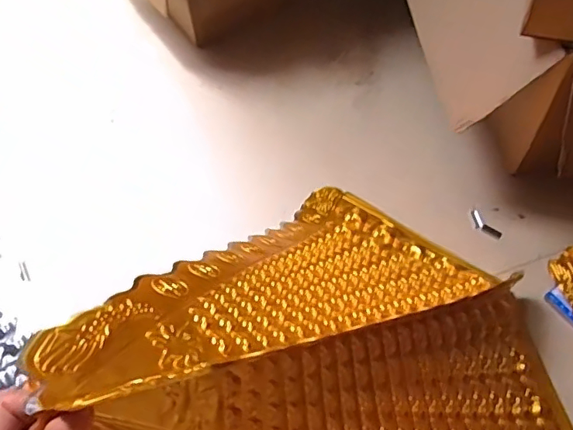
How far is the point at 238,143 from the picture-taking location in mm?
1060

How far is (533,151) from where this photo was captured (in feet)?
3.041

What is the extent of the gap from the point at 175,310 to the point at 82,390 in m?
0.107

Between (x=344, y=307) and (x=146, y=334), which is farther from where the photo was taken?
(x=344, y=307)

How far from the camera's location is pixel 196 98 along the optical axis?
1.113 m

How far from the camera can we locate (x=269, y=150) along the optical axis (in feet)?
3.464

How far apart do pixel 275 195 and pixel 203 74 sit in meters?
0.338

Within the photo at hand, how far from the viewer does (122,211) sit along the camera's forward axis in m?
0.970

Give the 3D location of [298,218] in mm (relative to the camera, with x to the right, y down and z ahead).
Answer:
(19, 6, 882)

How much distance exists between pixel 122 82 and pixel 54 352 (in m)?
0.885

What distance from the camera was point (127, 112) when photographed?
1079mm

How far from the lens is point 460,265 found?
2.780 ft

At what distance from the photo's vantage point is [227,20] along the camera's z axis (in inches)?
44.23

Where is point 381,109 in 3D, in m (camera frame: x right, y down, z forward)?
(0.195, -0.216, 1.089)

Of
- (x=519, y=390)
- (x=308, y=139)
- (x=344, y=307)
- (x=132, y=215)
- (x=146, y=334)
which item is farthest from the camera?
(x=308, y=139)

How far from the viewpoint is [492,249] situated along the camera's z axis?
2.930ft

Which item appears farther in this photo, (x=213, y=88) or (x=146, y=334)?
(x=213, y=88)

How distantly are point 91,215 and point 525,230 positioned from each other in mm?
760

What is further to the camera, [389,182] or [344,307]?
[389,182]

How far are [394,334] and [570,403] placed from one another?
35.8 cm

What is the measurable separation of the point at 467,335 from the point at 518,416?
123 mm

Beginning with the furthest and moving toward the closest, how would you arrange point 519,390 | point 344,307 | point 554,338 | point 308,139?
point 308,139 > point 554,338 > point 519,390 > point 344,307

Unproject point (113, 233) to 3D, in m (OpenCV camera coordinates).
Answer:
(-0.307, 0.032, 0.949)
